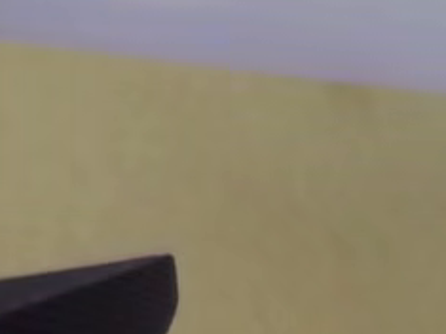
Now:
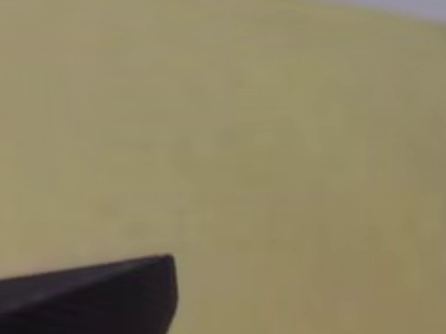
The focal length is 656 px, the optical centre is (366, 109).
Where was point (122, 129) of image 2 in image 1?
[5, 218]
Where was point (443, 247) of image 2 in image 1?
[330, 315]
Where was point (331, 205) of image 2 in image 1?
[214, 282]
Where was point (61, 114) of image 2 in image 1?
out of view
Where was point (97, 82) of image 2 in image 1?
out of view
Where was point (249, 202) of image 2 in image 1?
hidden
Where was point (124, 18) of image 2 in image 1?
[3, 99]
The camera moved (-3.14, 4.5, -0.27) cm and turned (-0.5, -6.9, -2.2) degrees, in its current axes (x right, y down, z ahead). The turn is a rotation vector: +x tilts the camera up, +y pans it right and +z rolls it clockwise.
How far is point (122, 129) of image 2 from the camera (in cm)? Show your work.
Match in image 1: (5, 218)
Lens distortion: too large to triangulate
Estimated depth: about 39.6 cm
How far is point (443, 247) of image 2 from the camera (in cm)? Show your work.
Match in image 1: (330, 315)
Lens distortion: too large to triangulate
Estimated depth: about 45.4 cm
